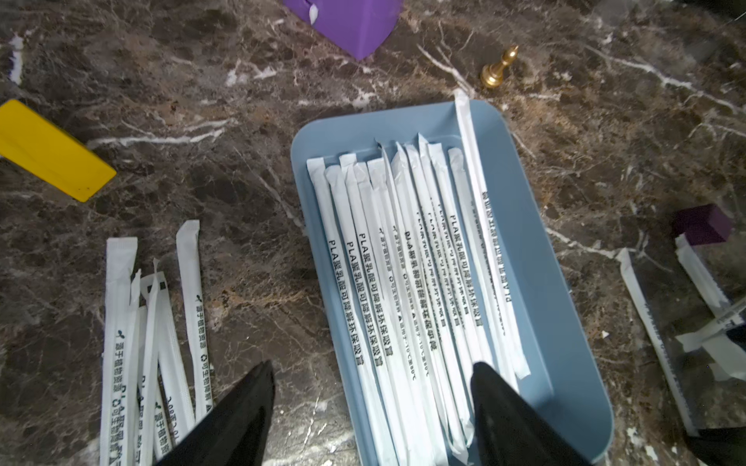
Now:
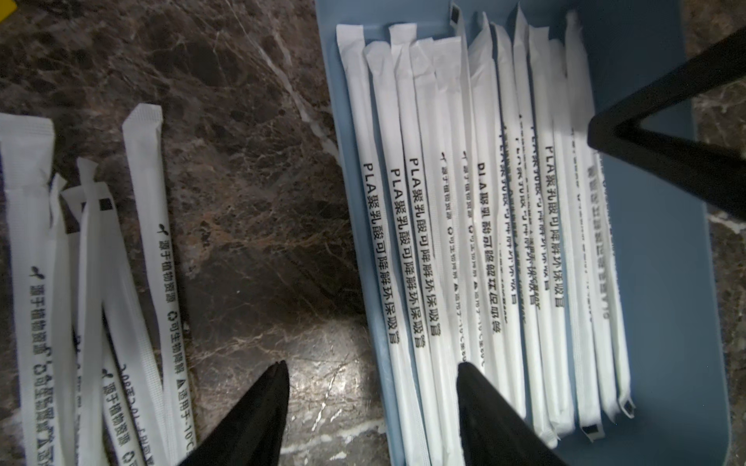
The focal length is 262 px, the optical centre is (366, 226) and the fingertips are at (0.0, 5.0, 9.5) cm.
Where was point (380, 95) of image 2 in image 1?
[336, 197]
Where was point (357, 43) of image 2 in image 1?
[320, 168]
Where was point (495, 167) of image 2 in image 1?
[417, 233]
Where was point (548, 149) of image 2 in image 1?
[452, 217]
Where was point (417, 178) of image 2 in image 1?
[365, 246]
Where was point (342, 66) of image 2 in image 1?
[311, 182]
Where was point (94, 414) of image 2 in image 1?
[149, 435]
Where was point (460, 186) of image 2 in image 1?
[394, 248]
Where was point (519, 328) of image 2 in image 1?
[452, 344]
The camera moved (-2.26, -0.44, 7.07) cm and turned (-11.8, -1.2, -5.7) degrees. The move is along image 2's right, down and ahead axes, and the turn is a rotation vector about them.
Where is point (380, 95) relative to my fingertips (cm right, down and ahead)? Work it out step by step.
Match in image 1: (336, 197)
Lens distortion: small, but non-square pixels can throw off triangulation
Estimated depth: about 13.3 cm
Right of the camera: about 0.7 cm
Down from the camera: about -6.2 cm
Offset = (right, down, depth) - fingertips = (0.7, -6.2, 13.3) - (0.0, 5.0, 9.5) = (0.7, -11.2, 3.8) cm
Between the fingers? no
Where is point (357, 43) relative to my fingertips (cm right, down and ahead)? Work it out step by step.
Match in image 1: (320, 168)
Lens distortion: small, but non-square pixels can throw off triangulation
Estimated depth: about 13.3 cm
Right of the camera: about -0.4 cm
Down from the camera: about -8.7 cm
Offset = (right, down, depth) - fingertips = (-0.4, -8.7, 13.3) - (0.0, 5.0, 9.5) = (-0.4, -13.7, 3.8) cm
Between the fingers? no
